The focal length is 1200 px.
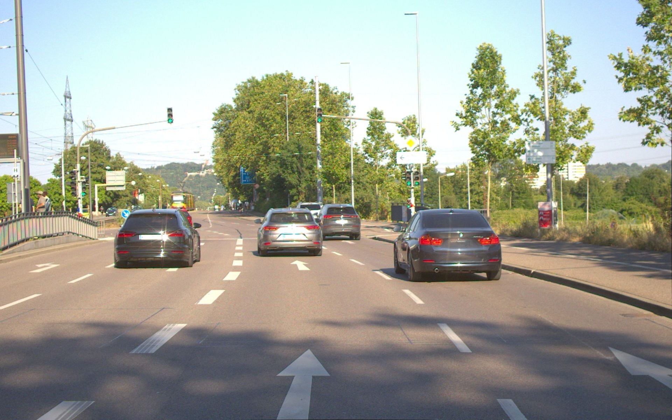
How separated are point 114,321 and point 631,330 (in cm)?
659

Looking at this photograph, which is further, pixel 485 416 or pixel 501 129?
pixel 501 129

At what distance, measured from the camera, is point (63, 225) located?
44.8 m

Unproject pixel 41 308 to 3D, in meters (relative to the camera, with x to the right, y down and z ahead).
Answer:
(-4.34, 1.51, 17.83)

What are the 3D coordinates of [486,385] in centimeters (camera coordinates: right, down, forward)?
(129, 151, 1015)

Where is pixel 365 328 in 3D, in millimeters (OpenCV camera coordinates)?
(389, 1504, 14863)

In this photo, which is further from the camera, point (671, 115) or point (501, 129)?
point (501, 129)

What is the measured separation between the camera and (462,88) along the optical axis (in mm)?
62616

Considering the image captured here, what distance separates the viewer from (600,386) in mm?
10009

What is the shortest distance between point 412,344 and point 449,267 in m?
9.35

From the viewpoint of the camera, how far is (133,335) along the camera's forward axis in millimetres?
14173

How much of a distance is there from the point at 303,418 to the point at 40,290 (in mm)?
13966

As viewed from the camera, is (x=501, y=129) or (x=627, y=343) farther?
(x=501, y=129)

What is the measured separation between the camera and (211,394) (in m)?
9.73

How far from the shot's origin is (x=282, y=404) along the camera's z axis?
9.27 metres

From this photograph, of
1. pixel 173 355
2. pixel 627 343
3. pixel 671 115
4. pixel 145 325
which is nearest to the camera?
pixel 173 355

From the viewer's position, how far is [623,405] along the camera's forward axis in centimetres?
920

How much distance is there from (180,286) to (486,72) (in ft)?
116

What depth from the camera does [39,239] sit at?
39.5 metres

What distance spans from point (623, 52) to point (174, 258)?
40.8 ft

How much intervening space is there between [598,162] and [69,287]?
2685 centimetres

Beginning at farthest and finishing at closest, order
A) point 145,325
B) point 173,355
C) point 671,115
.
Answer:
point 671,115, point 145,325, point 173,355

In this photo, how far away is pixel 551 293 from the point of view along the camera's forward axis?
798 inches
